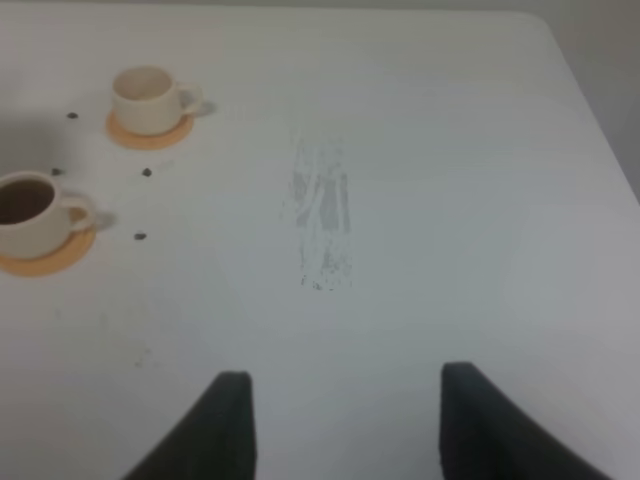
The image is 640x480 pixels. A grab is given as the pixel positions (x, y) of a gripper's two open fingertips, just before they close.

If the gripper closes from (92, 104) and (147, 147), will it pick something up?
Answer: No

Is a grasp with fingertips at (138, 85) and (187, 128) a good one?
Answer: Yes

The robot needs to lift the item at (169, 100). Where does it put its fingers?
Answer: [[119, 134], [204, 92]]

